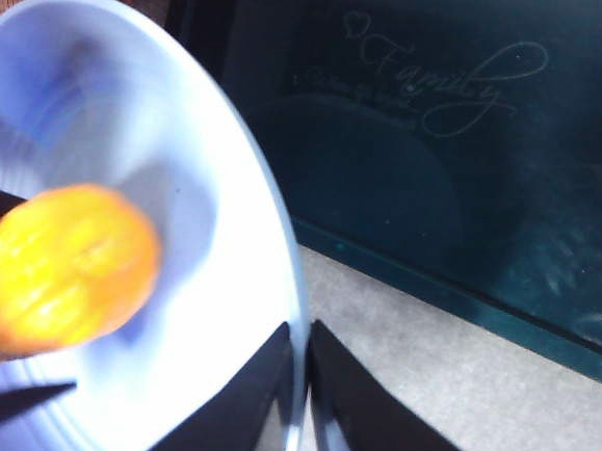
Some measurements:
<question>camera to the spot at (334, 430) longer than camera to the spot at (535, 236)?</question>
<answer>No.</answer>
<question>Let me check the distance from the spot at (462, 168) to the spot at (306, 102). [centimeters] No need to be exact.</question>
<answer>8 cm.</answer>
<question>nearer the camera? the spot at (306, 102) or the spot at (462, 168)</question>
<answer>The spot at (462, 168).</answer>
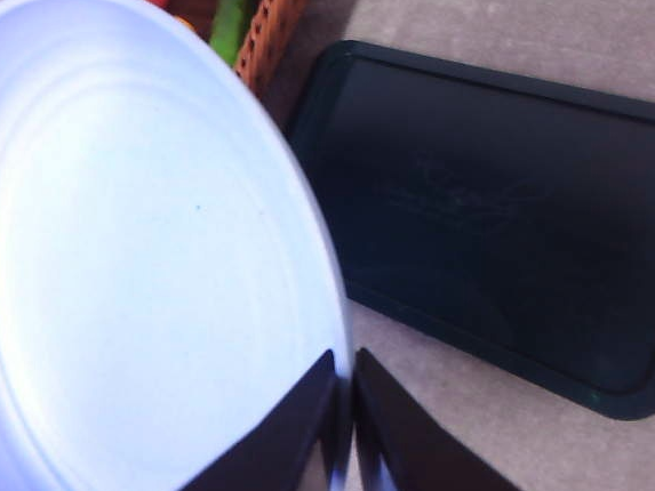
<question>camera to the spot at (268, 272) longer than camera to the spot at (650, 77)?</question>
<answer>No.</answer>
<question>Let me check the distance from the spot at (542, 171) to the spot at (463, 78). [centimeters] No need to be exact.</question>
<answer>8 cm.</answer>
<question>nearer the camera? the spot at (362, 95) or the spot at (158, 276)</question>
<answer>The spot at (158, 276).</answer>
